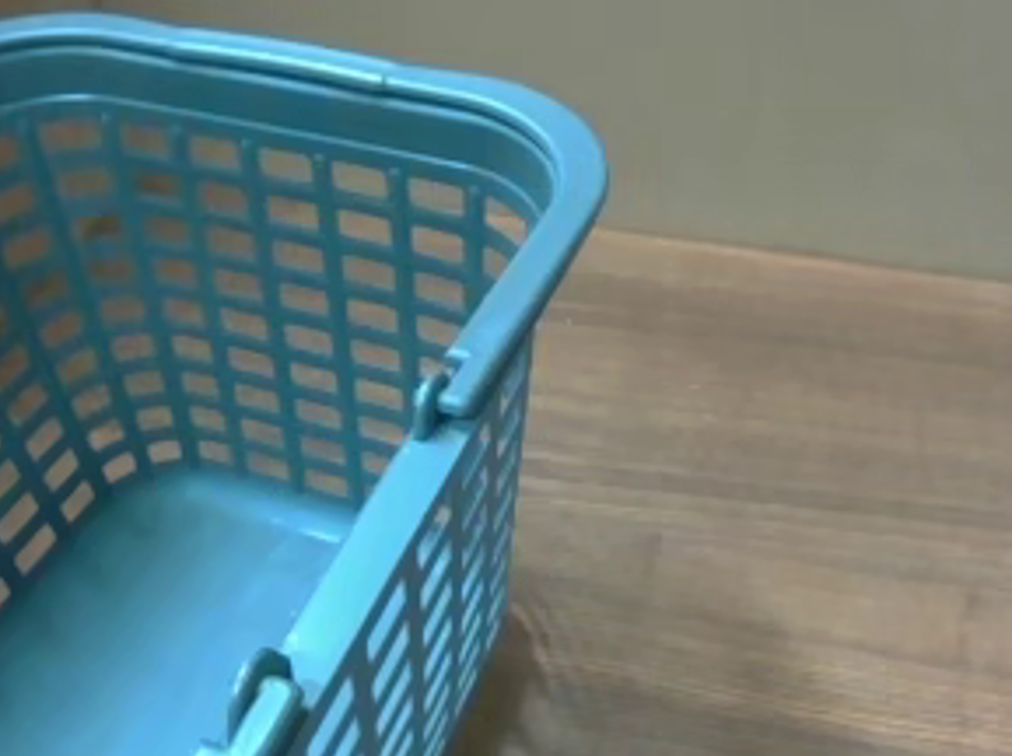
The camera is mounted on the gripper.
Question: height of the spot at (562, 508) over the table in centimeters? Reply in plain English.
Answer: Its height is 0.0 cm.

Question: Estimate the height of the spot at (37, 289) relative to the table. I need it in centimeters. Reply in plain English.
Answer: It's 16.8 cm up.

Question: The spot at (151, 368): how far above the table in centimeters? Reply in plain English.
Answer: Its height is 10.3 cm.

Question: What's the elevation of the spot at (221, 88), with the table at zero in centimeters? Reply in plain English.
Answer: It's 26.8 cm up.

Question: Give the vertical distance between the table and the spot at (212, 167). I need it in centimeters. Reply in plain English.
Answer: It's 22.9 cm up.

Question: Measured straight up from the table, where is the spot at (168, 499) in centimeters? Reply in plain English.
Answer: It's 3.1 cm up.

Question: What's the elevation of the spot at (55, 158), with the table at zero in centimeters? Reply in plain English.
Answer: Its height is 22.6 cm.

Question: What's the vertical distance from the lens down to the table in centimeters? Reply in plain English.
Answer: The camera is at 49.6 cm.

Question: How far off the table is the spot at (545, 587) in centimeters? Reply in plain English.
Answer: Its height is 0.0 cm.

